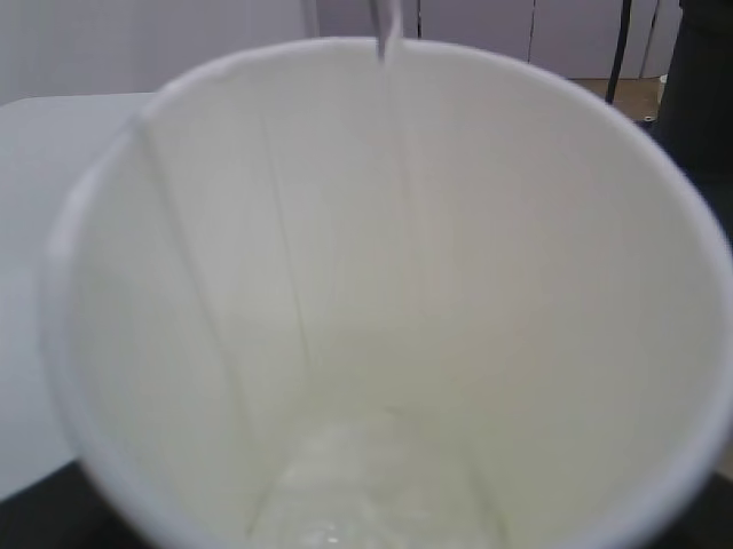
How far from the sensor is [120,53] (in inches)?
29.11

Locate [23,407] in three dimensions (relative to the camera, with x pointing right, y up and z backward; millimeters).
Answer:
(-189, -84, -313)

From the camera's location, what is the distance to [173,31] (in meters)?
0.78

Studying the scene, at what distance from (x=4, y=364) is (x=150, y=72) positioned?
1.777 ft

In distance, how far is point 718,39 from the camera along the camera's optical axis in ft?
0.99

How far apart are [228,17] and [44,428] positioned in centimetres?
67.4

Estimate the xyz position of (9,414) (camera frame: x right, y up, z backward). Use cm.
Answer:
(-19.5, -8.7, -31.0)

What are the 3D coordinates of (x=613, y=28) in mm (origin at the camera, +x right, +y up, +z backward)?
(680, 630, -1569)

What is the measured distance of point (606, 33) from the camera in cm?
158.2

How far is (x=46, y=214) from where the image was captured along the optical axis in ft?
1.50

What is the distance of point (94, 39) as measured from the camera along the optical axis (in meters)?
0.71

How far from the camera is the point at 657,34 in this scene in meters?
1.62

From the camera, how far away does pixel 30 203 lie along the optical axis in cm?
47.2

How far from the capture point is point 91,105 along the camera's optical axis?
610mm

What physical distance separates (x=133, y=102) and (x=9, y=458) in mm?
420
